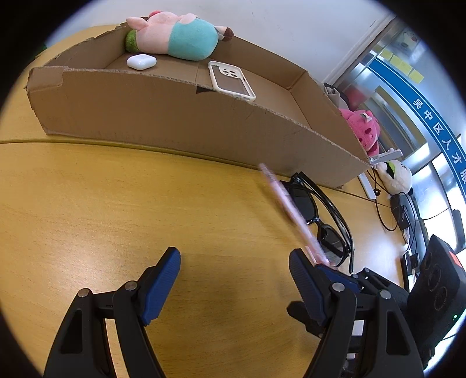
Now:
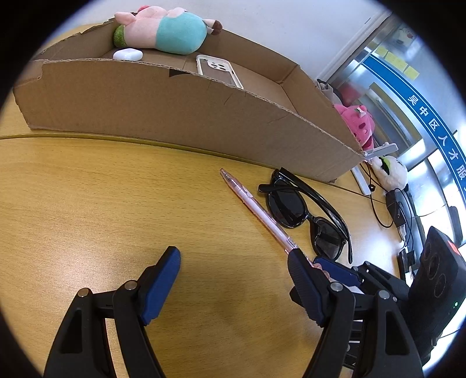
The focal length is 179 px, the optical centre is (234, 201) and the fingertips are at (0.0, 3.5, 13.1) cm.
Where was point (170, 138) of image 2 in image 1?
[192, 148]
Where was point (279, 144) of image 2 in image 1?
[292, 154]
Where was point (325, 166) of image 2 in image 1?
[333, 174]
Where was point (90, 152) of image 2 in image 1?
[110, 159]
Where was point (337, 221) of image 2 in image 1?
[342, 228]
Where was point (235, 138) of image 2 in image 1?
[252, 149]
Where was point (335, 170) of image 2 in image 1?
[343, 178]
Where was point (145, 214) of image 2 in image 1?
[155, 218]
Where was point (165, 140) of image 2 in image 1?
[187, 149]
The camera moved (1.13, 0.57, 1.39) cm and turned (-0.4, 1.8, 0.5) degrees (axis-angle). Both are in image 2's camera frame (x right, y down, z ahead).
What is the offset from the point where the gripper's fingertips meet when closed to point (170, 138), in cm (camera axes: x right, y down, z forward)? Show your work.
Match in image 1: (192, 148)
Lens distortion: too large to triangulate
Estimated depth: about 15.0 cm
Right of the camera: about -5.8 cm
Down from the camera: about -5.8 cm
From the fingertips = (right, down, depth) - fingertips = (-5.8, -5.8, 15.0) - (0.0, 3.5, 13.1) = (-5.8, -9.3, 1.9) cm
Is that point where the fingertips would close? no
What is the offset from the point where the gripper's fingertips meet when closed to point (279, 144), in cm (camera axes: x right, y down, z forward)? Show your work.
Match in image 1: (292, 154)
Lens distortion: small
Corrected for the turn = (292, 154) rotated by (0.4, -1.8, -0.5) degrees = (286, 153)
Disparity in y = 153 - 144 = 9 px, too small to triangulate
Estimated depth: about 17.1 cm
Right of the camera: about 4.6 cm
Down from the camera: about -5.8 cm
From the fingertips = (right, down, depth) - fingertips = (4.6, -5.8, 17.1) - (0.0, 3.5, 13.1) = (4.6, -9.3, 4.0) cm
Is that point where the fingertips would close? no
